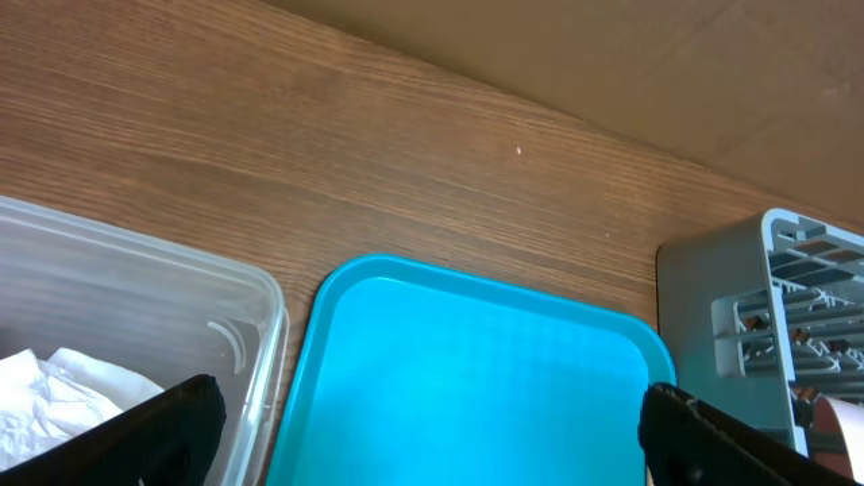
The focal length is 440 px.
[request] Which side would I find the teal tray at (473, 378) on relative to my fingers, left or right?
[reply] Right.
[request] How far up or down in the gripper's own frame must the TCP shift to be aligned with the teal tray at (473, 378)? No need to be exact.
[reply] 16 centimeters down.
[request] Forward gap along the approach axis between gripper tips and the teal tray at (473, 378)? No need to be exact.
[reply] 18 centimeters.
